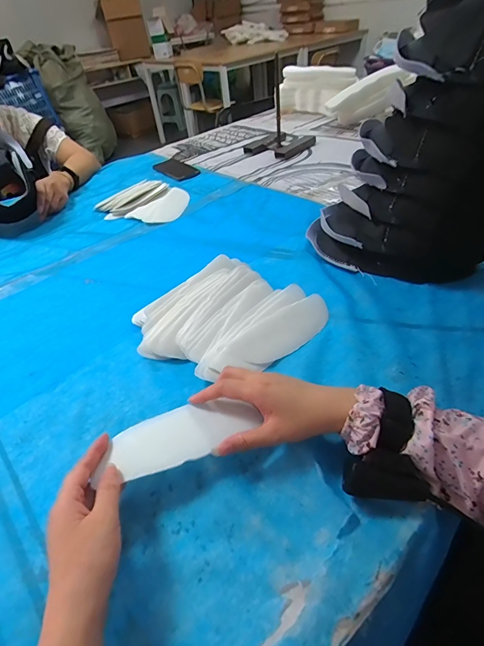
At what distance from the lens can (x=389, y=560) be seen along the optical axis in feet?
1.020

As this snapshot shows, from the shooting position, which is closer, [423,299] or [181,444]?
[181,444]

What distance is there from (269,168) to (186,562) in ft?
2.983

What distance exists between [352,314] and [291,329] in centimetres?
9.5

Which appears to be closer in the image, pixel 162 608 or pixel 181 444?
pixel 162 608

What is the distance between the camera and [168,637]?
0.936ft

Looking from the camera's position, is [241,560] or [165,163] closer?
[241,560]

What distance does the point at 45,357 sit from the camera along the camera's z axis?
52.8 centimetres

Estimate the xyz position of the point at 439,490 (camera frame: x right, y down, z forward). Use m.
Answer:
(0.183, 0.155, 0.337)

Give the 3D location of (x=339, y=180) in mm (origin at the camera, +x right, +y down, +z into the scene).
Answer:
(224, -329, 840)

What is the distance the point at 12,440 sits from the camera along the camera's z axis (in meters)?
0.431

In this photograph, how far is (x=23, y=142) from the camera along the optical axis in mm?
1102

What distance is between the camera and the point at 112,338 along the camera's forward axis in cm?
54.8

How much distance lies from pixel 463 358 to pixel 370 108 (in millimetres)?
874

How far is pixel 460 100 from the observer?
0.404 m

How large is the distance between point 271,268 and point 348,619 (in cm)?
48.8

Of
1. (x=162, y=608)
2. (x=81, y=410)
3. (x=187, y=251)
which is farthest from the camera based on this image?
(x=187, y=251)

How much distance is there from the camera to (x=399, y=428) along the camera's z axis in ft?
1.101

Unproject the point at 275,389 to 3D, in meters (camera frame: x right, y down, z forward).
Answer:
(0.034, 0.066, 0.366)

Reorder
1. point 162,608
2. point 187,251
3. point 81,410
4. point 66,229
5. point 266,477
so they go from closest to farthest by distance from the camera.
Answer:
point 162,608 → point 266,477 → point 81,410 → point 187,251 → point 66,229

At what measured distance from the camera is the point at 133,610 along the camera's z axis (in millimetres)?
300

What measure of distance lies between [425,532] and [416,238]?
1.245 feet

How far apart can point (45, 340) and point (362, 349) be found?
1.526ft
